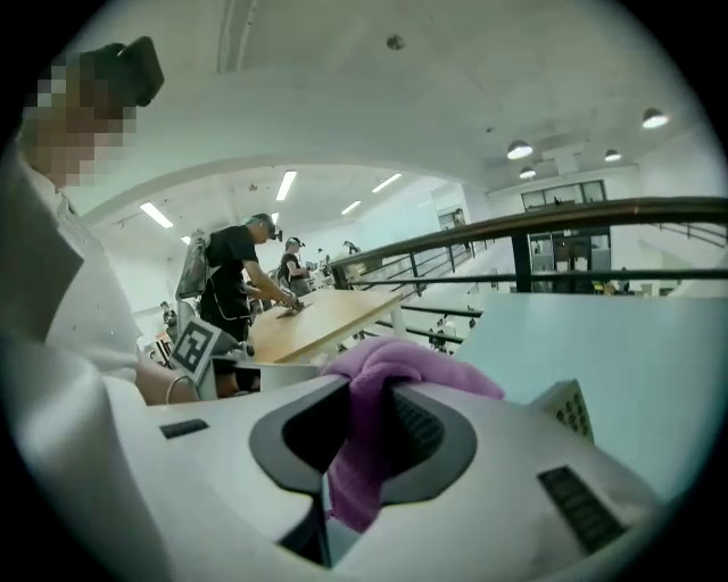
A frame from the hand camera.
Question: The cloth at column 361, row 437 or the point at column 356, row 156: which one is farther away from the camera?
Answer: The point at column 356, row 156.

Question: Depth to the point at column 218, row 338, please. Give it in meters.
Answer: Around 0.159 m.

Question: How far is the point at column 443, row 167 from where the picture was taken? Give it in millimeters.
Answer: Around 2897 mm.

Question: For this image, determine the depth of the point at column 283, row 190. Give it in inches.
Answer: Around 125.7 in.

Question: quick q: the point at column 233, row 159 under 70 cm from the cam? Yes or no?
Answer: No.

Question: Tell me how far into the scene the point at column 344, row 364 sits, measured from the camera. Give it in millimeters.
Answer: Around 104 mm.

